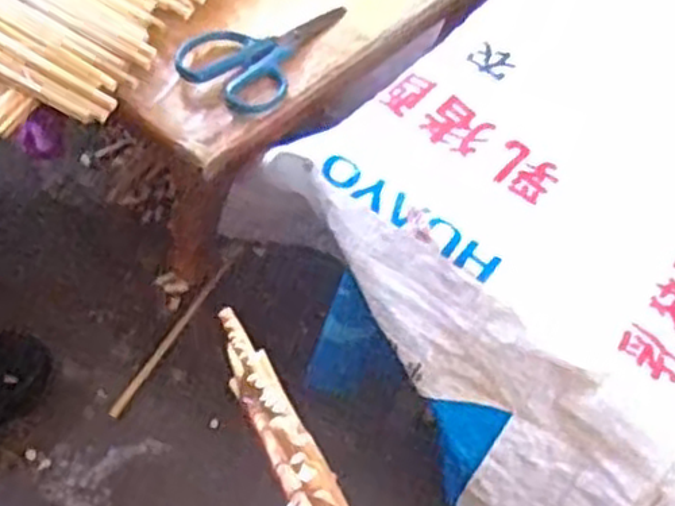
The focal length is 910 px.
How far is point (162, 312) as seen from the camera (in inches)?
34.99

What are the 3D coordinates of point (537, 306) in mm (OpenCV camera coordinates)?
(129, 35, 599)

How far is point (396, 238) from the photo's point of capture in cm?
62.0

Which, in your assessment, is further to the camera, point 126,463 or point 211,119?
point 126,463

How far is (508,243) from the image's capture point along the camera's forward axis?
62.2 cm

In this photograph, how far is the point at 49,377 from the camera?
80.3 cm

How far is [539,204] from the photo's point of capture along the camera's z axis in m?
0.650

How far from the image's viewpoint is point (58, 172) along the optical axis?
95.3 centimetres

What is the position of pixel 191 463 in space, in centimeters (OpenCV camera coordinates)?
(-12.9, 18.5, 79.1)

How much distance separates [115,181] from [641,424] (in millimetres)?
603

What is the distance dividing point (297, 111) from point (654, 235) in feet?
0.959

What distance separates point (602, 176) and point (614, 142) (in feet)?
0.122

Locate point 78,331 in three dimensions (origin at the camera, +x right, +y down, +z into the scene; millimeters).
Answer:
(-252, 77, 870)

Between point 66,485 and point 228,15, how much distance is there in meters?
0.428

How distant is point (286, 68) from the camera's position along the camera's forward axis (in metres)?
0.767

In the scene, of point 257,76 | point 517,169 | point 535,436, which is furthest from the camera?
point 257,76

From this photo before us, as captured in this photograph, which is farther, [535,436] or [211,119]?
[211,119]

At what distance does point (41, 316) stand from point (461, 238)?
457mm

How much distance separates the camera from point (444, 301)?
0.616 meters

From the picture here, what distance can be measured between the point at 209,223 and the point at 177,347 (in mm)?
124

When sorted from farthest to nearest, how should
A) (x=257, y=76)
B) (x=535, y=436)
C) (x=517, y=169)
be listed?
1. (x=257, y=76)
2. (x=517, y=169)
3. (x=535, y=436)

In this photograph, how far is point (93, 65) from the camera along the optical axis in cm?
69.6

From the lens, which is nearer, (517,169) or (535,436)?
(535,436)
